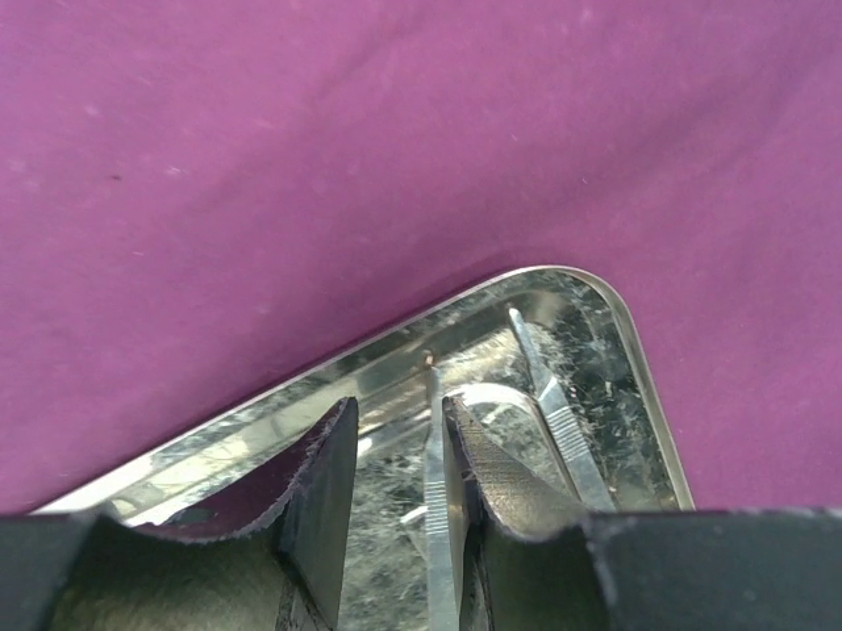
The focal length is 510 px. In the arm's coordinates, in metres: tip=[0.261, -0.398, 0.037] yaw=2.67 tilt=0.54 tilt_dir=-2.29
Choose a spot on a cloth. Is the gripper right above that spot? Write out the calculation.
Cloth: at (246, 184)
Spot straight below the gripper: (396, 381)
Offset right in the picture ~ -0.039 m
Offset up in the picture ~ 0.061 m
Picture right, in the arm's axes = (cos(yaw), sin(yaw)) = (cos(2.67), sin(2.67)) = (-0.891, 0.454)
Picture up, in the arm's axes = (-sin(yaw), cos(yaw)) = (-0.454, -0.891)
Move = offset right * picture right + offset up * picture up = -0.039 * (-0.891, 0.454) + 0.061 * (-0.454, -0.891) = (0.007, -0.072) m
Target = tip + move = (0.261, -0.398) + (0.007, -0.072) = (0.268, -0.470) m
Length of the move = sqrt(0.007**2 + (-0.072)**2) = 0.072 m
Lined up (within 0.02 m)? 0.072 >= 0.02, so no
